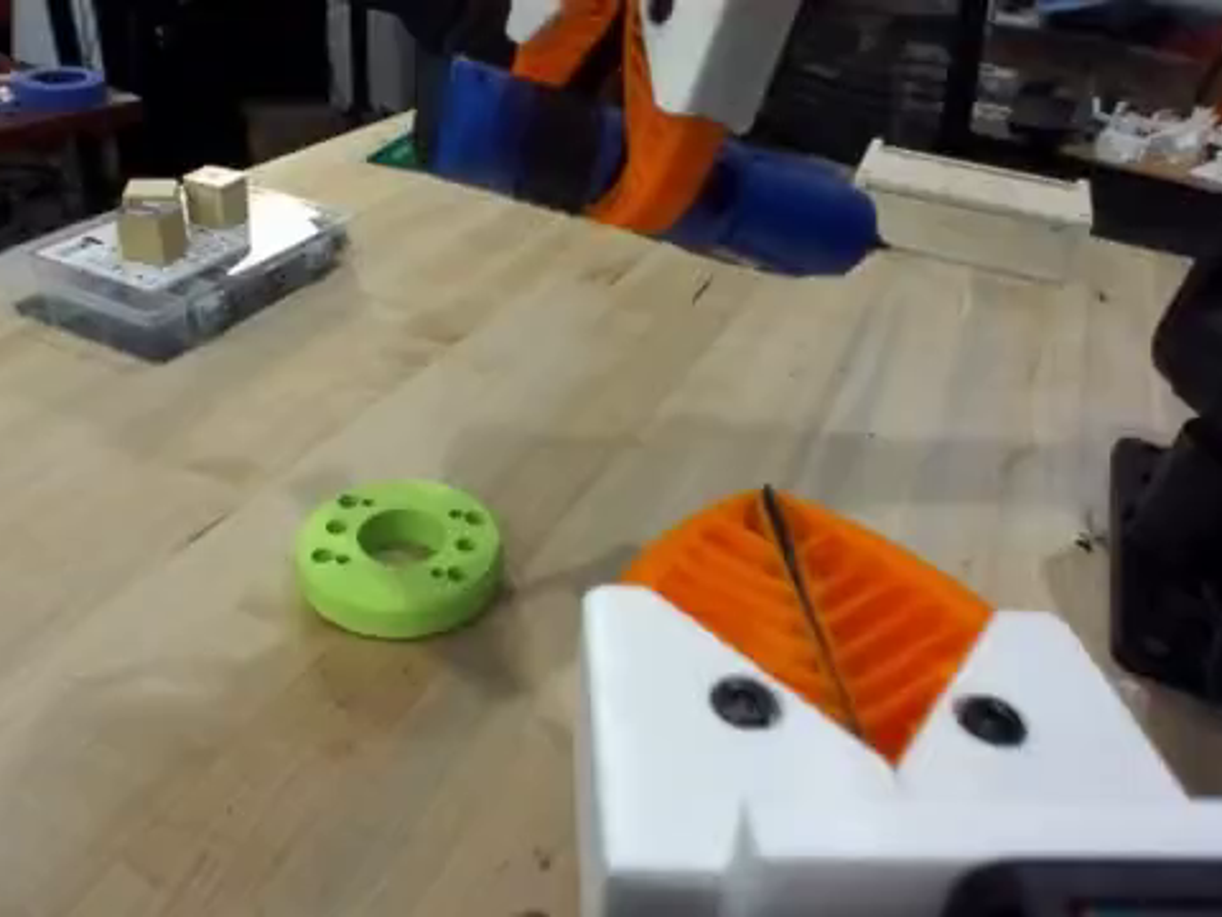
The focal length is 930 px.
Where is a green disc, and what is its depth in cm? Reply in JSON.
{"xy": [400, 564], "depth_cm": 40.1}
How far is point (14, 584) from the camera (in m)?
0.38
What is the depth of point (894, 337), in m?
0.64
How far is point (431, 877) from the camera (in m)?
0.29
